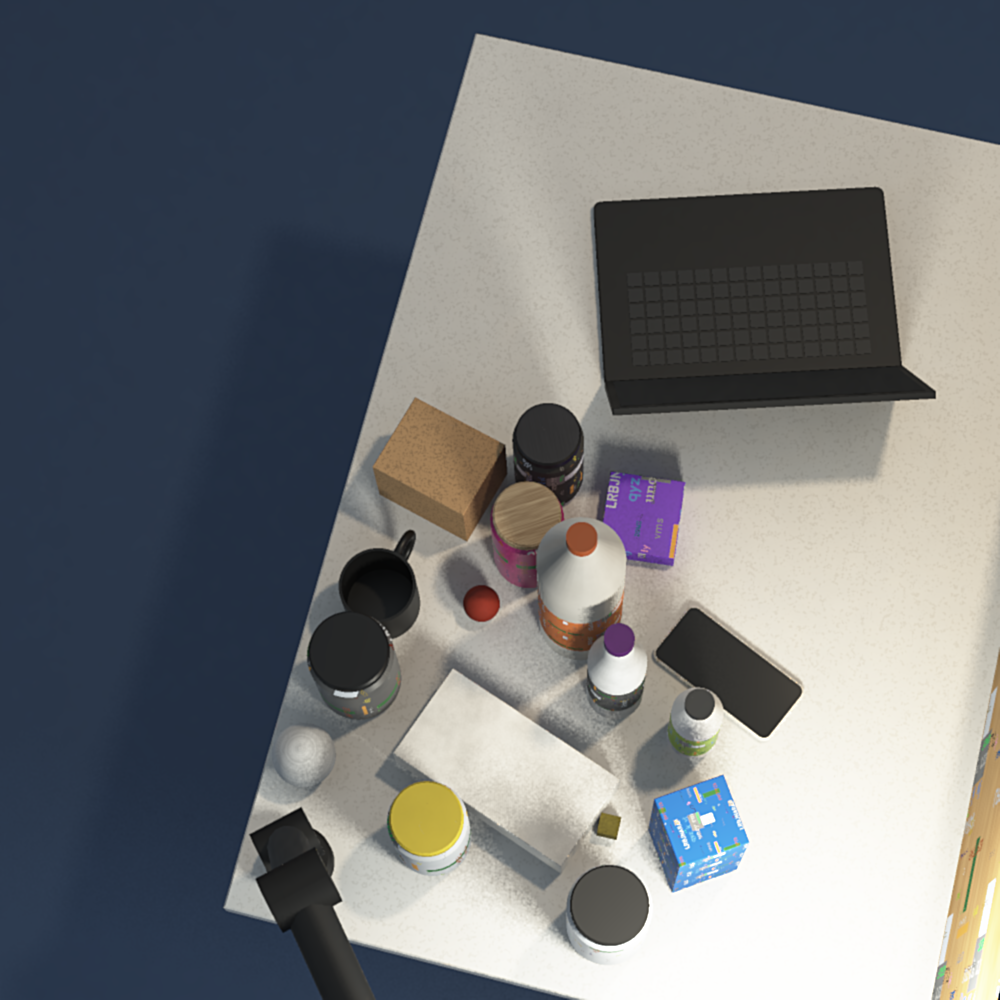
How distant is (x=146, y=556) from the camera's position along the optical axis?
3329 mm

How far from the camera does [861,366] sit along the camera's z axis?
2524mm

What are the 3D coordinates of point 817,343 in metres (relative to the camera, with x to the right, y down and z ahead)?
(0.351, -0.173, 2.532)

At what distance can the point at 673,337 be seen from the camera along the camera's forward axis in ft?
8.331

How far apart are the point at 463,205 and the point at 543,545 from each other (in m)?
0.543

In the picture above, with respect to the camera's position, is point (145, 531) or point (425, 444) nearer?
point (425, 444)

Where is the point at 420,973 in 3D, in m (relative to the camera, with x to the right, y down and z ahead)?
(-0.109, 0.649, 3.136)

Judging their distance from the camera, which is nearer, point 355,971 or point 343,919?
point 355,971

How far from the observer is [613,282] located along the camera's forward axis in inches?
100.89

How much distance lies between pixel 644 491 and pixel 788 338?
244mm

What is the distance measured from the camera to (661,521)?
2.460m

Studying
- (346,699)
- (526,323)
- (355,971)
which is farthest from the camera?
(526,323)

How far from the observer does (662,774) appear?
2.404m

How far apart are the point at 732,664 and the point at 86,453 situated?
130.3 centimetres

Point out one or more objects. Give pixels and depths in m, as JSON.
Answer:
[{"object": "jar", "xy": [549, 450], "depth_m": 2.362}, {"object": "cube", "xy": [609, 826], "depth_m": 2.368}]

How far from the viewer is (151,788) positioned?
3.225 meters

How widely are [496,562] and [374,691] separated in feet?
0.704

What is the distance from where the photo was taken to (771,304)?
100.32 inches
